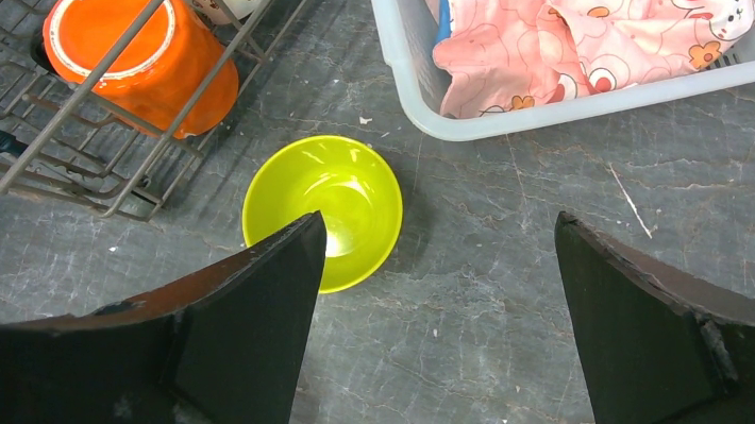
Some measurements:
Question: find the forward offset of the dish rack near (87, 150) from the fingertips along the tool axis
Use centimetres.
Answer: I'd say 17.8 centimetres.

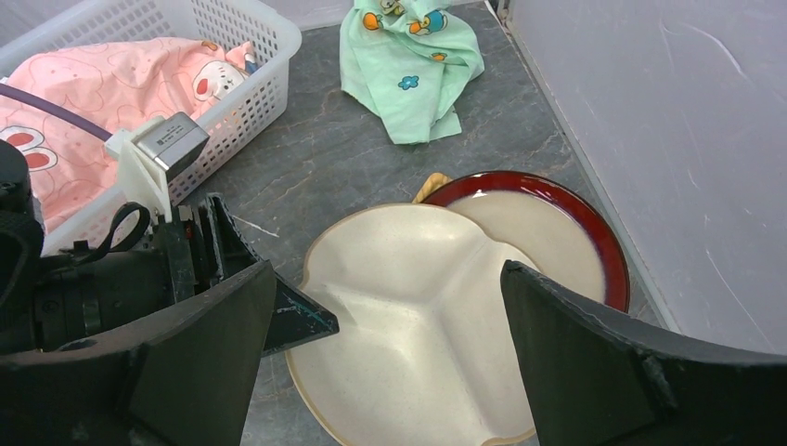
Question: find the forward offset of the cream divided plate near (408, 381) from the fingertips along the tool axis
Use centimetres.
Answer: I'd say 1.3 centimetres.

